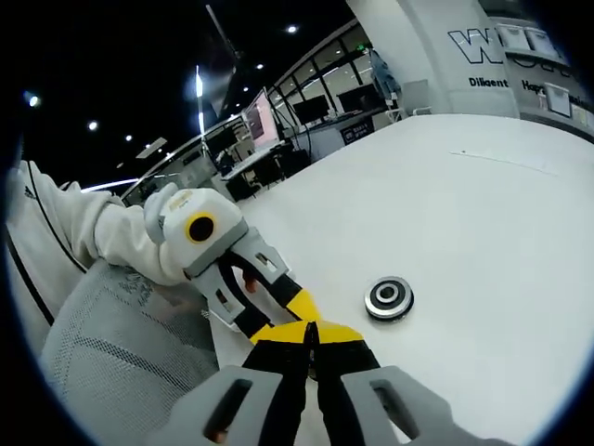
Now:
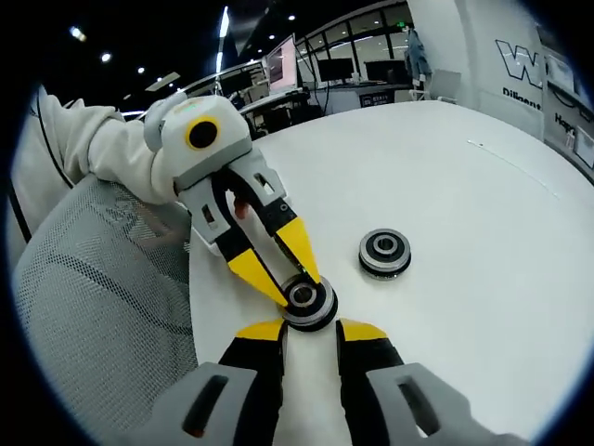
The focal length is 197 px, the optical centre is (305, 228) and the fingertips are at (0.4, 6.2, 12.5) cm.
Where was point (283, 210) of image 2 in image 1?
[289, 285]
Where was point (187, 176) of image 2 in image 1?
[195, 265]
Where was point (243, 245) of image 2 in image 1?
[260, 322]
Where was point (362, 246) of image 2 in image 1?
[366, 298]
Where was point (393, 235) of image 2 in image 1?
[394, 282]
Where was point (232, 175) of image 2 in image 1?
[235, 256]
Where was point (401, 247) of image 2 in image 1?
[402, 292]
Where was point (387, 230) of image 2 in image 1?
[387, 278]
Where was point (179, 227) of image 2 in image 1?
[193, 299]
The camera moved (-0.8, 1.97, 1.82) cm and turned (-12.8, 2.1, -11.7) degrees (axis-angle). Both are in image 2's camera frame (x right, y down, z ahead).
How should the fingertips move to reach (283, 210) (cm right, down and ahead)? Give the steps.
Match in image 1: (289, 285)
Lens distortion: too large to triangulate
Depth by eye ≈ 14.4 cm
Right of the camera = (x − centre x) × depth / focal length = (283 − 305) × 14.4 / 197 = -1.6 cm
Down from the camera = (y − centre y) × depth / focal length = (210 − 228) × 14.4 / 197 = -1.3 cm
From the fingertips = (right, down, depth) − fingertips = (-1.6, -1.3, 14.4) − (0.4, 6.2, 12.5) = (-2.0, -7.5, 1.9) cm
Between the fingers? no
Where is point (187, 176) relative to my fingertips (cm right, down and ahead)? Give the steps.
Match in image 1: (195, 265)
Lens distortion: too large to triangulate
Depth by eye ≈ 13.2 cm
Right of the camera ≈ -9.4 cm
Down from the camera ≈ -4.2 cm
From the fingertips = (right, down, depth) − fingertips = (-9.4, -4.2, 13.2) − (0.4, 6.2, 12.5) = (-9.8, -10.4, 0.7) cm
Between the fingers? no
